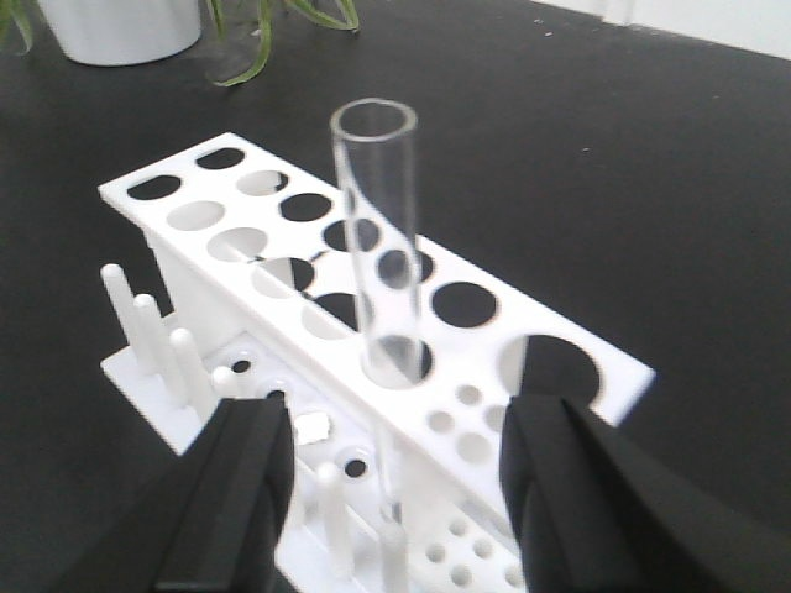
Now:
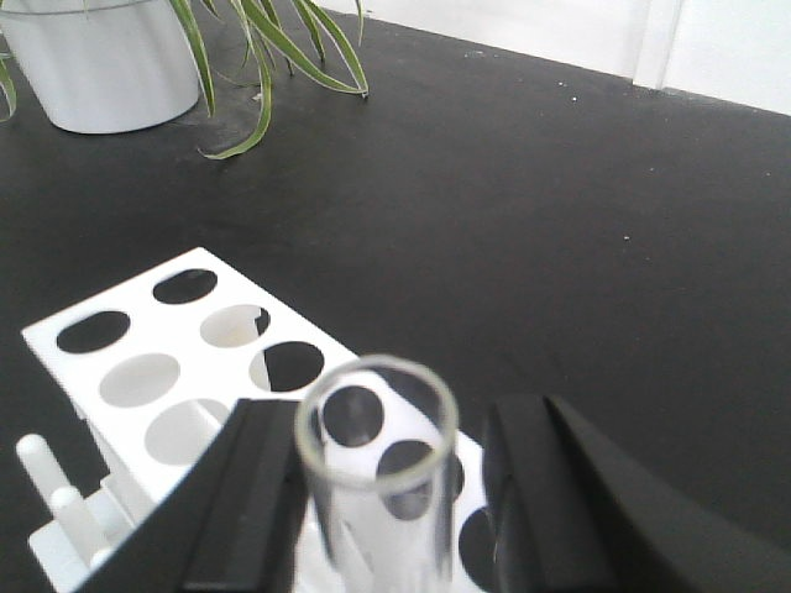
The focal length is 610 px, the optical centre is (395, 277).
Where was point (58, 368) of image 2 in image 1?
[132, 209]
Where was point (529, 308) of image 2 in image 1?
[499, 203]
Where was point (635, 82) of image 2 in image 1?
[605, 19]
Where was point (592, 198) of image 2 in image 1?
[559, 117]
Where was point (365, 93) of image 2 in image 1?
[355, 29]
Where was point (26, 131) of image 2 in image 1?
[42, 64]
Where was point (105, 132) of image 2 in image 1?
[117, 64]
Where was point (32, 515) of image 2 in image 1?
[99, 350]
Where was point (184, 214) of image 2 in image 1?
[197, 132]
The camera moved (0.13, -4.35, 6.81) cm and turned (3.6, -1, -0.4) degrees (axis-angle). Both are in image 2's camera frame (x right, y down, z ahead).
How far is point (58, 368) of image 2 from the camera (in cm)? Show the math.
Same point in image 1: (132, 209)
Lens distortion: small
Corrected for the turn = (132, 209) rotated by (-3.6, 1, 0.4) degrees = (146, 246)
Disparity in y = 246 − 368 = -122 px
Pixels from centre = 246 − 277 = -31 px
Depth = (focal length × move down − pixels from centre × move ahead) ÷ disparity = (610 × (-4.35) − (-31) × 6.81) ÷ (-122) = (-2653.5 − (-211.11)) ÷ (-122) = -2442.39 ÷ (-122) = 20.0 cm
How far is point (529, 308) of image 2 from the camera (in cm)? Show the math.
Same point in image 1: (499, 203)
Lens distortion: small
Corrected for the turn = (499, 203) rotated by (-3.6, 1, 0.4) degrees = (510, 242)
Disparity in y = 242 − 308 = -66 px
Pixels from centre = 242 − 277 = -35 px
Depth = (focal length × move down − pixels from centre × move ahead) ÷ disparity = (610 × (-4.35) − (-35) × 6.81) ÷ (-66) = (-2653.5 − (-238.35)) ÷ (-66) = -2415.15 ÷ (-66) = 36.6 cm
